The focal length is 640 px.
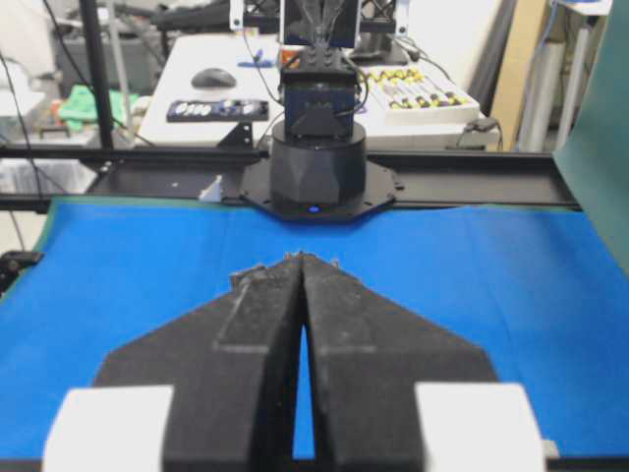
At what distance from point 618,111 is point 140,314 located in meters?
0.599

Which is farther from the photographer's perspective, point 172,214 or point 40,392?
point 172,214

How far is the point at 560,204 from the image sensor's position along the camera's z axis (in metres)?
0.850

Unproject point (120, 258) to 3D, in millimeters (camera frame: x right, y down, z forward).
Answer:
(-215, 15, 722)

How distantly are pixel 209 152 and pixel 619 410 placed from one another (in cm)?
65.2

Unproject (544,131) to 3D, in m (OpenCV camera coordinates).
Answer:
(0.971, -0.472, 2.645)

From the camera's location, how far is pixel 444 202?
0.850m

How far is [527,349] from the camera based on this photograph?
597 millimetres

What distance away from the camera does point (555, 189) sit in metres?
0.896

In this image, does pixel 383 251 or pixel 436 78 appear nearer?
pixel 383 251

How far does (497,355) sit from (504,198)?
0.340m

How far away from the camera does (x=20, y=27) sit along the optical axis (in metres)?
3.484

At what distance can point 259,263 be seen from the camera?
28.25 inches

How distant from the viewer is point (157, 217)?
0.804m

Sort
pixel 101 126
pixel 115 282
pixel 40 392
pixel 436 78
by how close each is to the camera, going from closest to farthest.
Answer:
1. pixel 40 392
2. pixel 115 282
3. pixel 101 126
4. pixel 436 78

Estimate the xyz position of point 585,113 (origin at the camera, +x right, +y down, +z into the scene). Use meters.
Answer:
(0.368, -0.176, 0.856)

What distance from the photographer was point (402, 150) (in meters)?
0.966

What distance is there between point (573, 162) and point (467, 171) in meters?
0.145

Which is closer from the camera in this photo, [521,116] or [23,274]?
[23,274]

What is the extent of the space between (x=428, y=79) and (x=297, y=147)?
2.509 feet

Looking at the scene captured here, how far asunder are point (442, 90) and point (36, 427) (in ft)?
3.573

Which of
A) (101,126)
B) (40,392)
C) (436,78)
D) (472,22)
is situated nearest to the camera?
(40,392)

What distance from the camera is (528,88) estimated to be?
257.6 centimetres
